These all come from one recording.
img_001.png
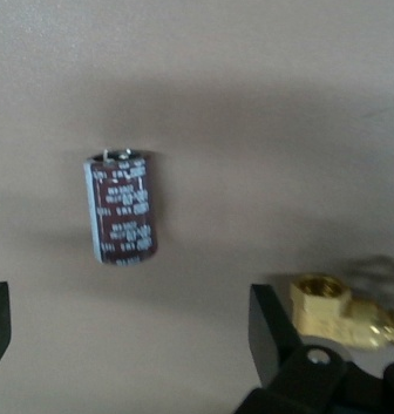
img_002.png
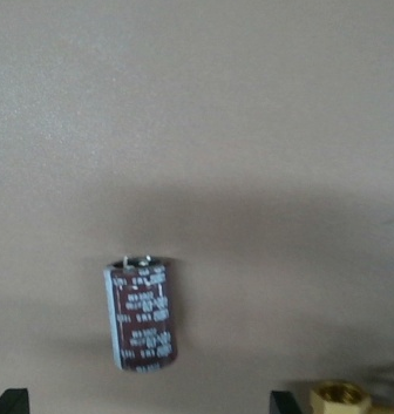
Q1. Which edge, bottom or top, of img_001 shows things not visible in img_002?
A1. Bottom.

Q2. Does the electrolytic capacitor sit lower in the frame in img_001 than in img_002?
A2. No.

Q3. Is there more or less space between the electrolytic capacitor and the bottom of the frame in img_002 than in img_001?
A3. Less.

